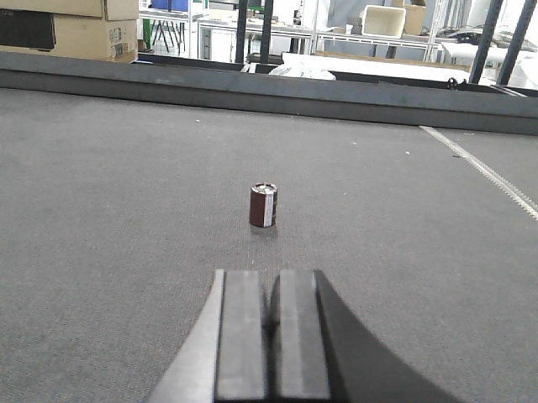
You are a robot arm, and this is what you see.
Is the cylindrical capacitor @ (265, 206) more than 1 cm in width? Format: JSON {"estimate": true}
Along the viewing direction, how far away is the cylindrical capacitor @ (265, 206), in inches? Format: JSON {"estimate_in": 17.6}
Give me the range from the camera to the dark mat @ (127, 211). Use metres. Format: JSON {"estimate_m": 0.469}
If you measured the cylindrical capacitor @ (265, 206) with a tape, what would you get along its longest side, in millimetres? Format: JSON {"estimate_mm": 48}
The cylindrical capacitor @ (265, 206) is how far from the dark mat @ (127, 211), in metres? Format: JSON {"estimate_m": 0.157}
